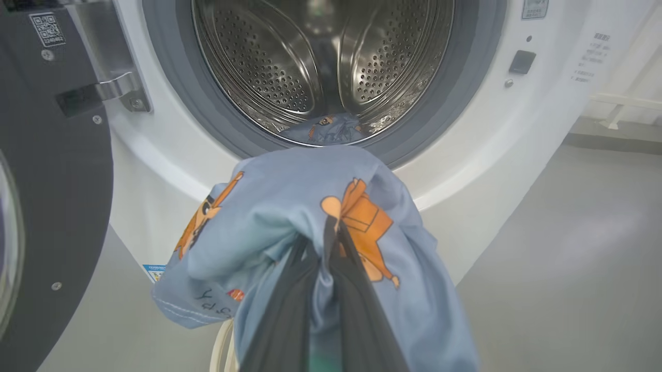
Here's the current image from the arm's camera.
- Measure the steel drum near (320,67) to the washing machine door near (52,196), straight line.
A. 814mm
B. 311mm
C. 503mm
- C.
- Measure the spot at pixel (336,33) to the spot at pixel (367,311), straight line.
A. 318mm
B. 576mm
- B.
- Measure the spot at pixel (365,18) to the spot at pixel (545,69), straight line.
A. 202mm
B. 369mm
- B.
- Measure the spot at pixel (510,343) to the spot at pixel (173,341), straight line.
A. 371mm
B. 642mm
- B.
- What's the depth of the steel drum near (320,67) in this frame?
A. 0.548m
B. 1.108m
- A.
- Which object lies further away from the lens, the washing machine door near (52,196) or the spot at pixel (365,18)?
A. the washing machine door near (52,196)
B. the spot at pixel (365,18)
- B.
